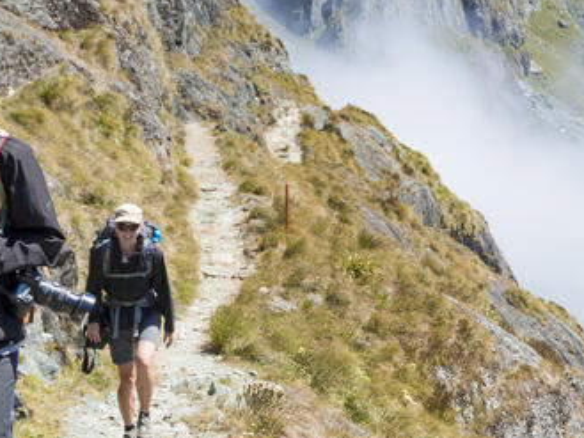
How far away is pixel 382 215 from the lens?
2869 centimetres

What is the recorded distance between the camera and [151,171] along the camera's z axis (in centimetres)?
2085

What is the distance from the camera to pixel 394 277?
18.2 metres

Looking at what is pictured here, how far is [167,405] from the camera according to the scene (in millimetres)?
9735

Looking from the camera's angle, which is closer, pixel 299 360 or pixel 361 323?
pixel 299 360

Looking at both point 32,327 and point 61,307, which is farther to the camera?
point 32,327

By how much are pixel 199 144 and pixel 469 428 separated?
1847cm

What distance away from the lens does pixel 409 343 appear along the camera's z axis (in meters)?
15.7

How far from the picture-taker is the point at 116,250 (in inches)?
302

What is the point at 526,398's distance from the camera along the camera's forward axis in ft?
55.1

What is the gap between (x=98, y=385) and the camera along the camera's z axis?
9.85 m

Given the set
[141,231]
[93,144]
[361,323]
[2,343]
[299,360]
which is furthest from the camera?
[93,144]

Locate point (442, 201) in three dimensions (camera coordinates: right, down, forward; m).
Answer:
(7.63, -0.86, 41.72)

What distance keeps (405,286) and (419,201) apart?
20041mm

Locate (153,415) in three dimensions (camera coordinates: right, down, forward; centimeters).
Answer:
(-157, 224, 927)

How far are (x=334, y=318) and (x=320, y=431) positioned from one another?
6.06 meters

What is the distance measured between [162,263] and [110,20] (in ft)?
70.0

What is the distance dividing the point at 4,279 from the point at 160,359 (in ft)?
26.4

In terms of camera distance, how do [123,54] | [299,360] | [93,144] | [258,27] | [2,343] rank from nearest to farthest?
[2,343], [299,360], [93,144], [123,54], [258,27]

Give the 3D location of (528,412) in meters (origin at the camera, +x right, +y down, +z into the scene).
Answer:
(4.79, 3.93, 16.58)

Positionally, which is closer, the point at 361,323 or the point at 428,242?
the point at 361,323

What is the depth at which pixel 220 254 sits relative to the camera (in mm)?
18581

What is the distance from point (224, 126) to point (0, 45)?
15.2m
